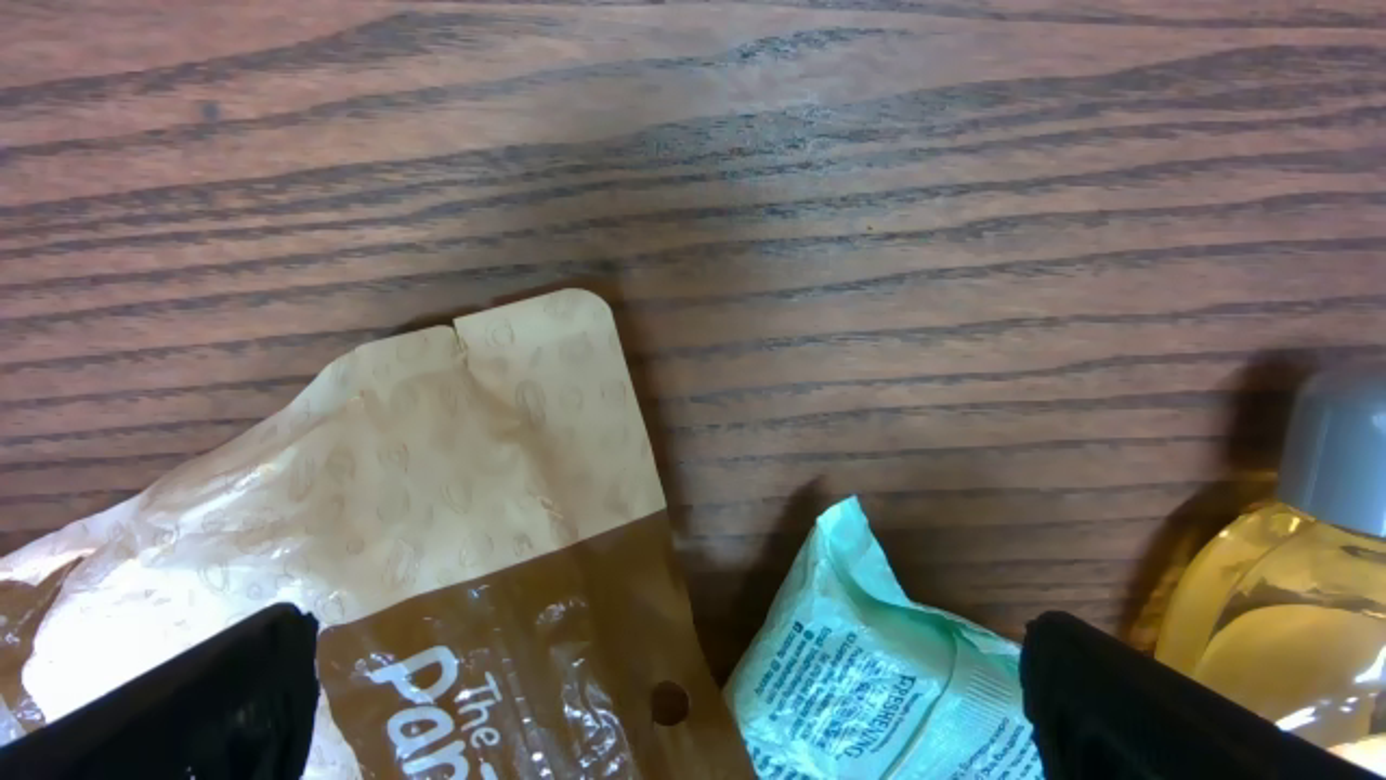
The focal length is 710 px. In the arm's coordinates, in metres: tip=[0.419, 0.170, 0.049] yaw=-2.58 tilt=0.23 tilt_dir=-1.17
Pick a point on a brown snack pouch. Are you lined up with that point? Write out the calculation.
Brown snack pouch: at (436, 505)
Spot straight below the gripper: (679, 543)
Gap right in the image ≈ -0.040 m
Gap up in the image ≈ 0.011 m
Image right, in the arm's axes = (cos(yaw), sin(yaw)) = (cos(-2.58), sin(-2.58)) = (-0.846, -0.533)
Image up, in the arm's axes = (-sin(yaw), cos(yaw)) = (0.533, -0.846)
Move = gap right × image right + gap up × image up = -0.040 × (-0.846, -0.533) + 0.011 × (0.533, -0.846) = (0.040, 0.012) m
New position = tip + move = (0.419, 0.170) + (0.040, 0.012) = (0.459, 0.182) m
Distance to move = √(0.040² + 0.012²) = 0.042 m
Lined up (within 0.02 m)? 0.042 ≥ 0.02, so no
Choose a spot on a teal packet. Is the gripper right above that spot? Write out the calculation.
Teal packet: at (873, 690)
Spot straight below the gripper: (679, 543)
Gap right in the image ≈ 0.034 m
Gap up in the image ≈ -0.023 m
Image right, in the arm's axes = (cos(yaw), sin(yaw)) = (cos(-2.58), sin(-2.58)) = (-0.846, -0.533)
Image up, in the arm's axes = (-sin(yaw), cos(yaw)) = (0.533, -0.846)
Move = gap right × image right + gap up × image up = 0.034 × (-0.846, -0.533) + (-0.023) × (0.533, -0.846) = (-0.041, 0.001) m
New position = tip + move = (0.419, 0.170) + (-0.041, 0.001) = (0.378, 0.171) m
Distance to move = √((-0.041)² + 0.001²) = 0.041 m
Lined up (within 0.02 m)? 0.041 ≥ 0.02, so no
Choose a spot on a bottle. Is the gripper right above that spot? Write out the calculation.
Bottle: at (1272, 631)
Spot straight below the gripper: (679, 543)
Gap right in the image ≈ 0.105 m
Gap up in the image ≈ -0.013 m
Image right, in the arm's axes = (cos(yaw), sin(yaw)) = (cos(-2.58), sin(-2.58)) = (-0.846, -0.533)
Image up, in the arm's axes = (-sin(yaw), cos(yaw)) = (0.533, -0.846)
Move = gap right × image right + gap up × image up = 0.105 × (-0.846, -0.533) + (-0.013) × (0.533, -0.846) = (-0.096, -0.045) m
New position = tip + move = (0.419, 0.170) + (-0.096, -0.045) = (0.323, 0.125) m
Distance to move = √((-0.096)² + (-0.045)²) = 0.106 m
Lined up (within 0.02 m)? 0.106 ≥ 0.02, so no
